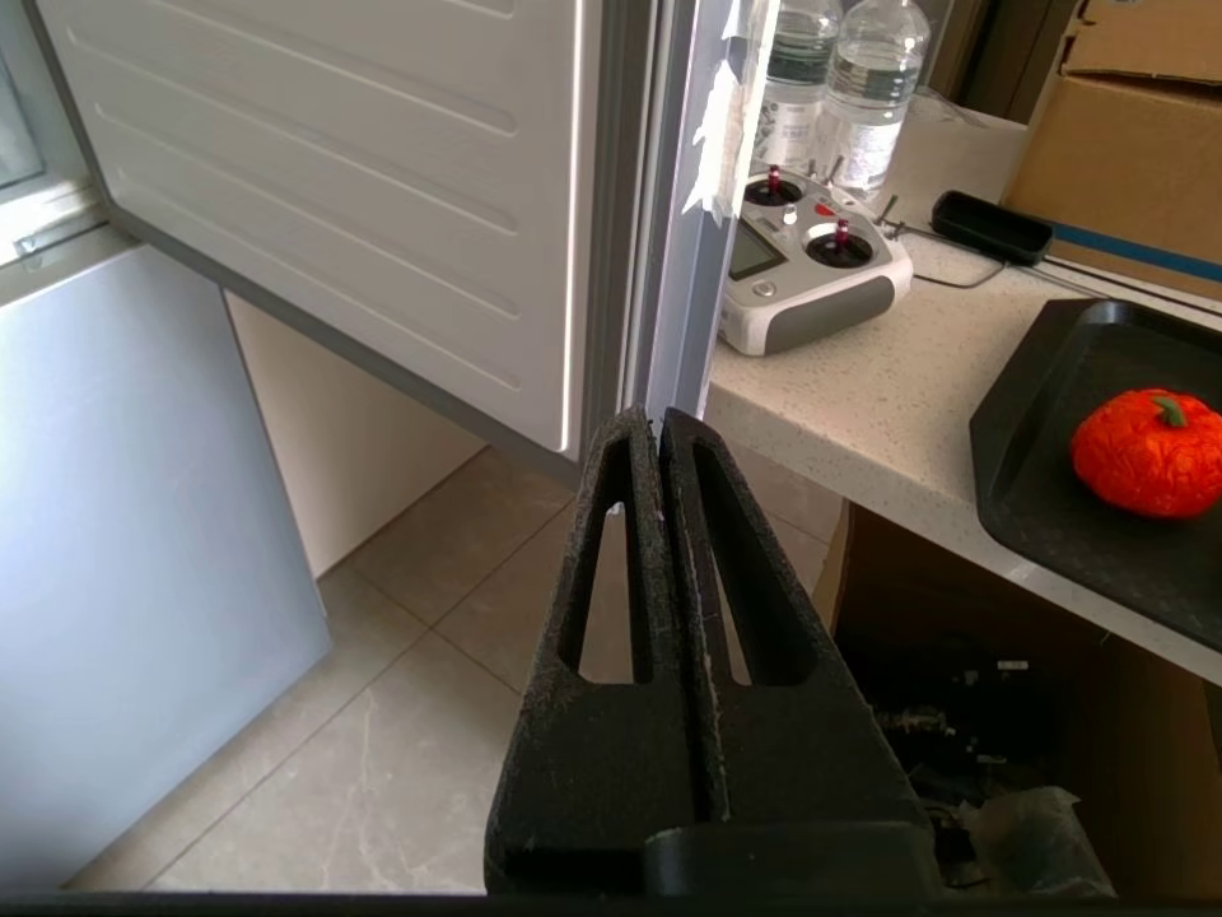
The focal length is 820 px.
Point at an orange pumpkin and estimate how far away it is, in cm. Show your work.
Location: (1153, 452)
Edge pixels: (1152, 389), (1152, 517)
Apparent span = 517 - 389 = 128 px
Physical span ~ 7.3 cm
Depth = focal length * physical span / apparent span = 820 * 7.3 / 128 = 46.8 cm
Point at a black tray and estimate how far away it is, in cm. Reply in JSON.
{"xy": [1054, 420], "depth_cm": 53.5}
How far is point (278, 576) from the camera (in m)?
1.114
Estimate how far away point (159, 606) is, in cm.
96.7
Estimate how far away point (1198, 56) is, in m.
0.611
